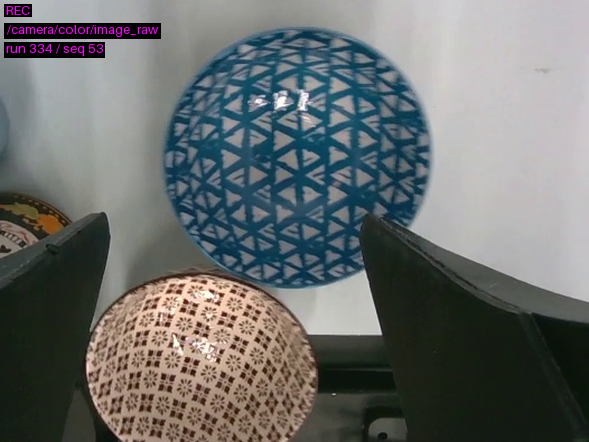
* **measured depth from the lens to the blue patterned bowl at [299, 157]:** 24 centimetres.
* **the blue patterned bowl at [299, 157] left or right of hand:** Right.
